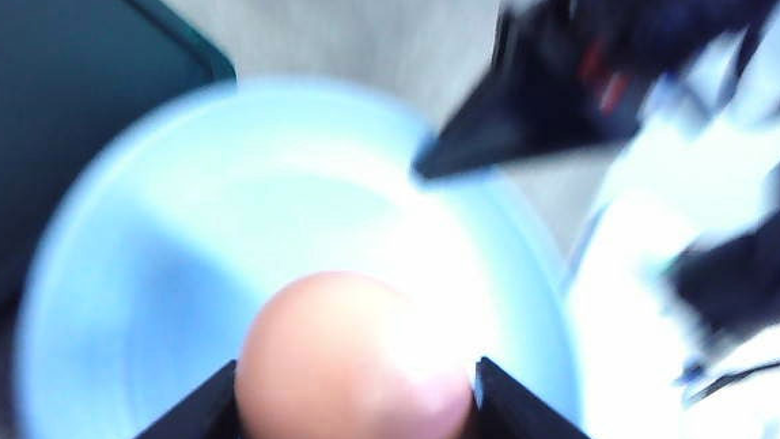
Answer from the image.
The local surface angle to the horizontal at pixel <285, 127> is 59 deg.
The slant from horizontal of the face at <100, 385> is 22 deg.
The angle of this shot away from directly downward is 35 deg.
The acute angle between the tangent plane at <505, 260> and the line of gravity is 66 deg.
